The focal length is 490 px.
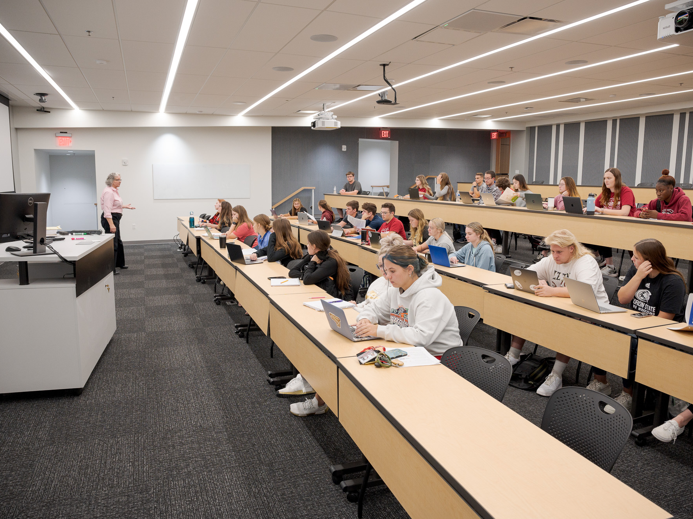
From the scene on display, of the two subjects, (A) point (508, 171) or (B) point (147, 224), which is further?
(A) point (508, 171)

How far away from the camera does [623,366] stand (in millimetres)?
2954

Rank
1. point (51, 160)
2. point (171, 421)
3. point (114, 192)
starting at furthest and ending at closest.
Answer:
point (51, 160) → point (114, 192) → point (171, 421)

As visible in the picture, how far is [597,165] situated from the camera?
13.1 metres

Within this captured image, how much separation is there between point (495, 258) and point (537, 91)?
529 centimetres

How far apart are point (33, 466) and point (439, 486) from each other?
2458mm

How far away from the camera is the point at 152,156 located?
12.4 metres

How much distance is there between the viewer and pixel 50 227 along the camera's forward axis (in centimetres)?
643

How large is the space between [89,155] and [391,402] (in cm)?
1532

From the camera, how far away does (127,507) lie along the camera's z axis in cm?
245

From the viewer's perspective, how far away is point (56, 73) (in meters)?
7.30

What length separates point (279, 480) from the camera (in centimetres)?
267

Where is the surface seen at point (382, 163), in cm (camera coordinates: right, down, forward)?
(130, -346, 1744)

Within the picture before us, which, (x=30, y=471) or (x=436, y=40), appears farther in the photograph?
(x=436, y=40)

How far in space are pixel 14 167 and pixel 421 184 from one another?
8964 mm

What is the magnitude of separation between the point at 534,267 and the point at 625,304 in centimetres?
74

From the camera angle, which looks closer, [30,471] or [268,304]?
[30,471]

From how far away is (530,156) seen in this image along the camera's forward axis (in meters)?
15.3

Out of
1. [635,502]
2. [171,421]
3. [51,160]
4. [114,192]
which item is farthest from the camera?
[51,160]

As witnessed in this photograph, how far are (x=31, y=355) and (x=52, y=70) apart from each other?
5314 mm

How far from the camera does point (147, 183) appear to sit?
40.7ft

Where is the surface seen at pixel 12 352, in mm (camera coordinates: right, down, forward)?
(-2396, 669, 3537)

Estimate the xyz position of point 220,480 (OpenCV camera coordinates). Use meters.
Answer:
(-0.69, 1.21, 2.67)
